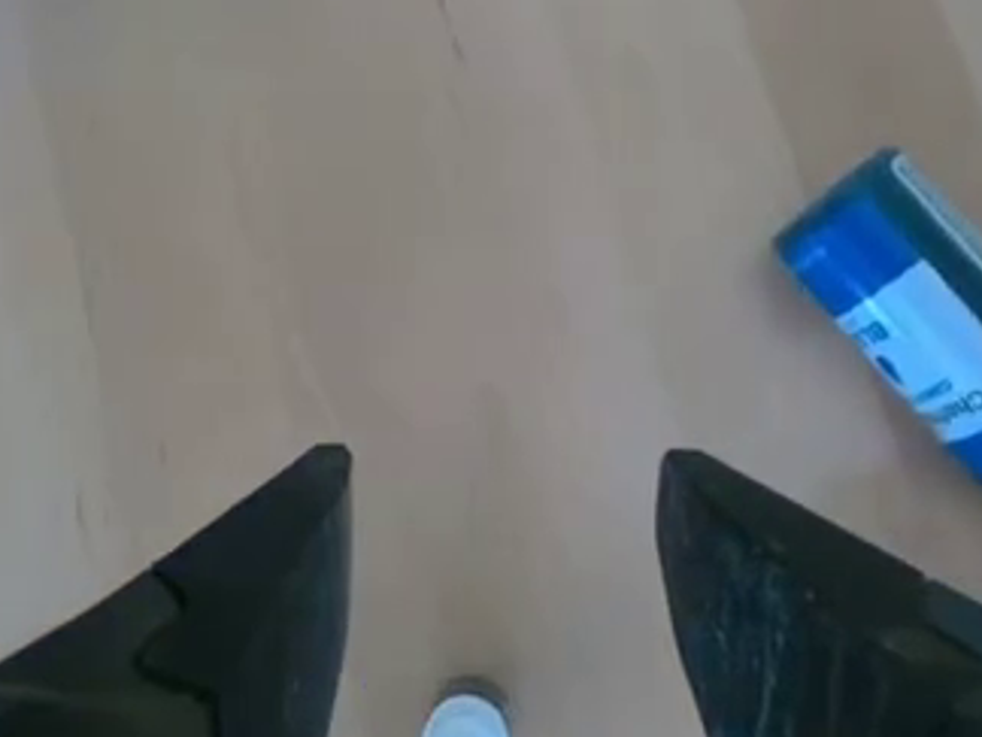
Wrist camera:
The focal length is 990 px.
does the tool need to go right to center on the blue-labelled bottle
Yes.
how far ahead of the gripper tips is the white cap at <465, 735> along its axis
65 mm.
Camera-to-blue-labelled bottle range?
205 mm.
